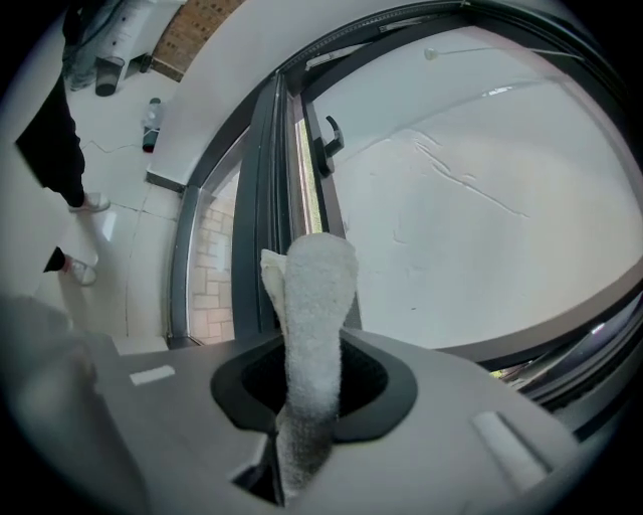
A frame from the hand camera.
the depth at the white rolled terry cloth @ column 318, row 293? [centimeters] Maybe 8.1 centimeters.
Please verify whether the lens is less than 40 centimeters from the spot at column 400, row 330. yes
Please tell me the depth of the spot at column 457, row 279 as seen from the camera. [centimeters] About 13.7 centimeters from the camera.
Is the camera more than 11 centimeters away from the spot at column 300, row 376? no
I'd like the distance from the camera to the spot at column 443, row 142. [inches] The camera is 6.1 inches from the spot at column 443, row 142.
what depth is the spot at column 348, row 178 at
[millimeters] The camera is 246 millimeters from the spot at column 348, row 178.
